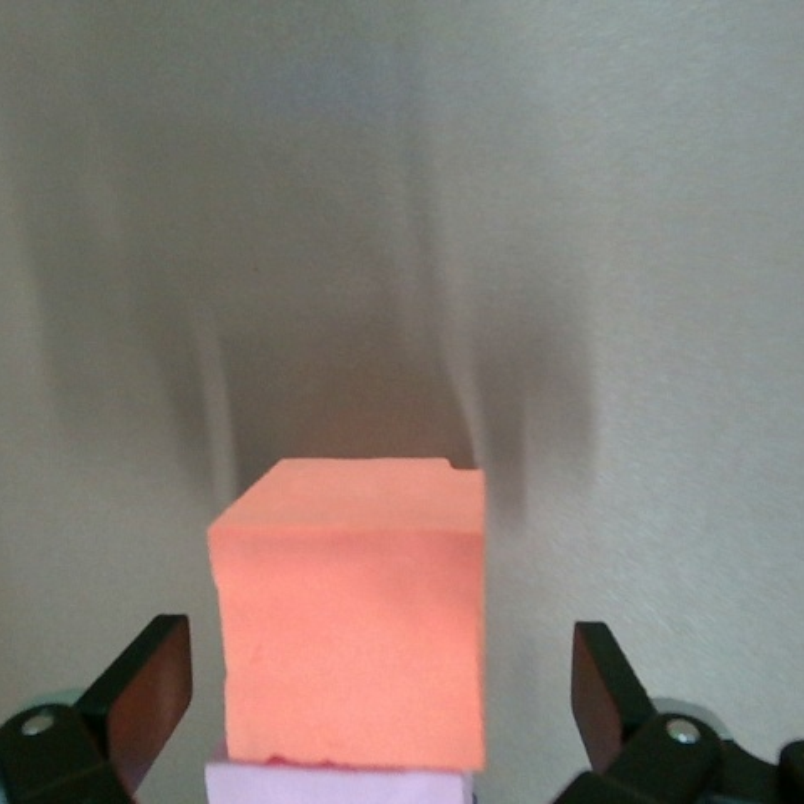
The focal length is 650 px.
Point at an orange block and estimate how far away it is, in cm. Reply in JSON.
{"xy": [345, 561], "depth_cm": 13.8}
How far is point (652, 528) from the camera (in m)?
0.192
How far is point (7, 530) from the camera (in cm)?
21.6
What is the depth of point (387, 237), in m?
0.184
